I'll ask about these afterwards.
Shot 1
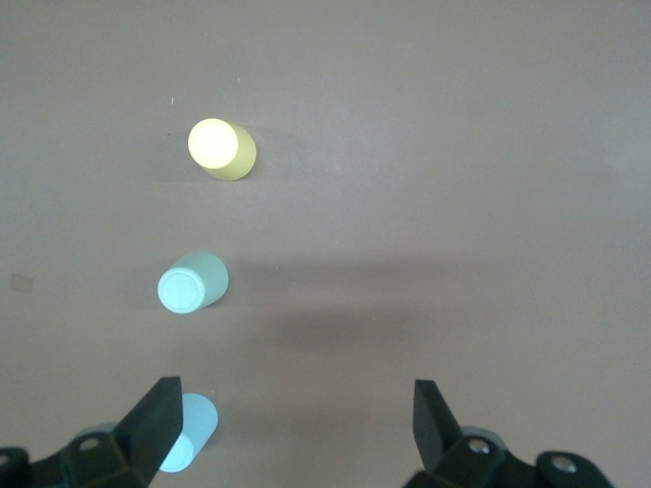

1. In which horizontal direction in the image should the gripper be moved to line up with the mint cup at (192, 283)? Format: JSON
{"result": "left"}
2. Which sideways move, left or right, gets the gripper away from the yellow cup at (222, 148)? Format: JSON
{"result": "right"}
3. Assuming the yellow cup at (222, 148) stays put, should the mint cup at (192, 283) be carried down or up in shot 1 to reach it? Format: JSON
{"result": "up"}
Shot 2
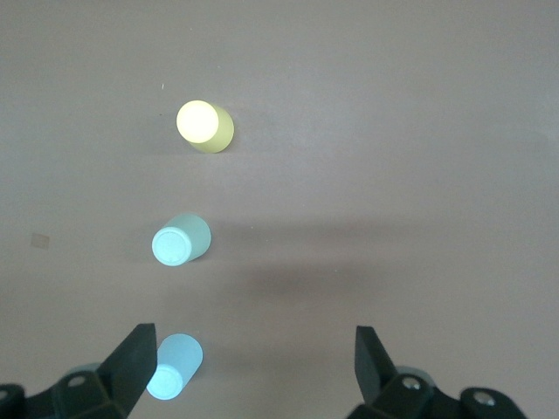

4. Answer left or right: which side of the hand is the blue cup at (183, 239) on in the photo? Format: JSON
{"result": "left"}
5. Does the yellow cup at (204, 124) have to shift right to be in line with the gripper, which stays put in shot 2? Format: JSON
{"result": true}
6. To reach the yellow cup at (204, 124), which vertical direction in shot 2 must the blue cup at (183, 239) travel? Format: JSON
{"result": "up"}
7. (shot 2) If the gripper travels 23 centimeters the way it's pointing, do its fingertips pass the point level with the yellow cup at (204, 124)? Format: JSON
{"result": false}
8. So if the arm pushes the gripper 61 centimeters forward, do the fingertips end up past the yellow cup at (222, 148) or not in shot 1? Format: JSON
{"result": true}
